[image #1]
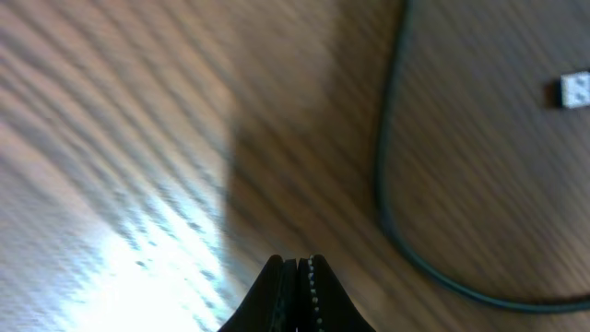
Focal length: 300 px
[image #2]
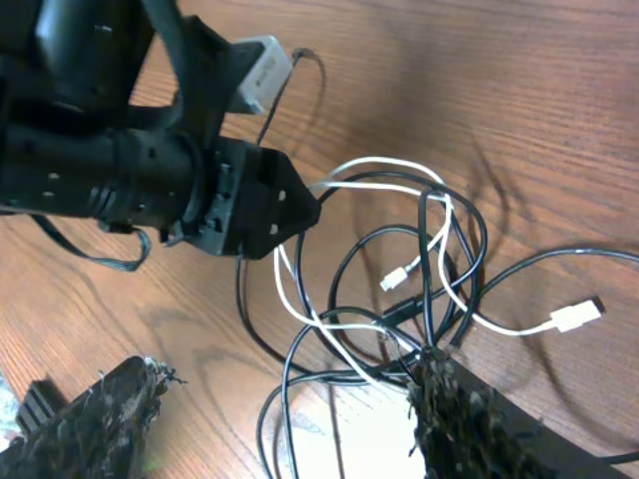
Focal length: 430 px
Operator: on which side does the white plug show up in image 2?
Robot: right
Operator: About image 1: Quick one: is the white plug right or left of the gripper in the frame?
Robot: right
